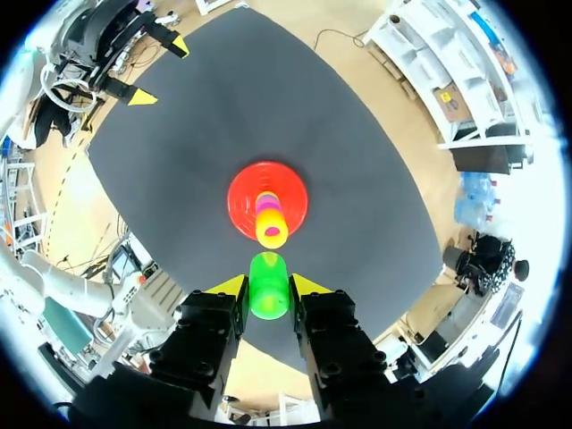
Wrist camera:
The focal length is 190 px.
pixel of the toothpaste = No toothpaste in view
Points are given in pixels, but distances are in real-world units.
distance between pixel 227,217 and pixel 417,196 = 52.2 cm
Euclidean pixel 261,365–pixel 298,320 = 174.7 cm
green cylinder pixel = 266,285
